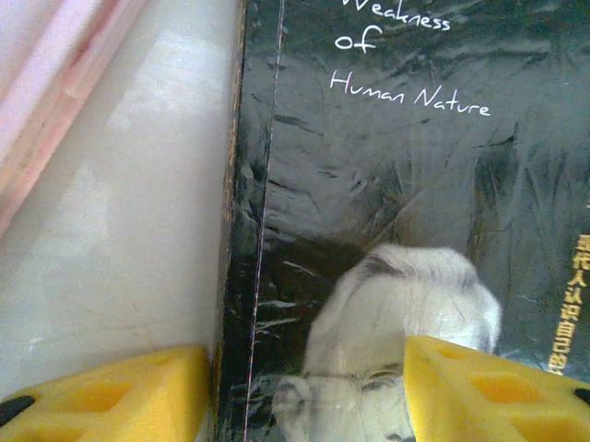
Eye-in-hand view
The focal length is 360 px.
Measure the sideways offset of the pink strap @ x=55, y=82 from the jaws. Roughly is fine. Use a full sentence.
Measured left/right from the fingertips, the pink strap @ x=55, y=82 sits 47 millimeters left.
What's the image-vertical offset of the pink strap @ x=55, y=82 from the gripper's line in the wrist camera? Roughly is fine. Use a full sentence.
Viewed through the wrist-mounted camera, the pink strap @ x=55, y=82 is displaced vertically from the gripper's boresight by 66 millimeters up.
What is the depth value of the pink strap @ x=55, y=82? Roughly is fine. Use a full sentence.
The pink strap @ x=55, y=82 lies at roughly 69 millimeters from the camera.
